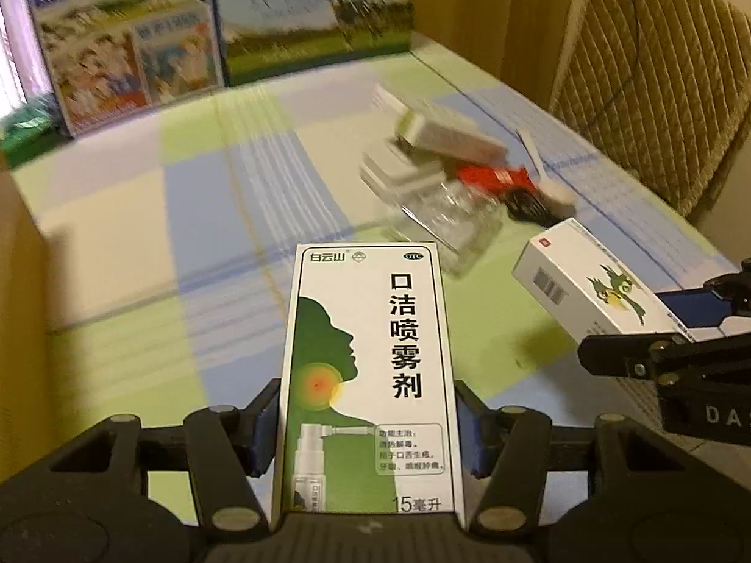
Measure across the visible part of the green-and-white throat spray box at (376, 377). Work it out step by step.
Physical size ≈ 5.4 cm
Edge pixels: (282, 373), (453, 381)
Apparent size = sqrt((453 - 282)^2 + (381 - 373)^2) = 171 px
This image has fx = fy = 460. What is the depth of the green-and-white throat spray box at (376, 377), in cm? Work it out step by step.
Depth = focal length * physical size / apparent size = 460 * 5.4 / 171 = 14.5 cm
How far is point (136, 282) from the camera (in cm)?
33.0
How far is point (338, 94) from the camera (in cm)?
53.2
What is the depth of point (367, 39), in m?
0.582
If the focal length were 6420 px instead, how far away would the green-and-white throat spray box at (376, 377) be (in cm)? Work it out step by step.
Depth = focal length * physical size / apparent size = 6420 * 5.4 / 171 = 202.7 cm
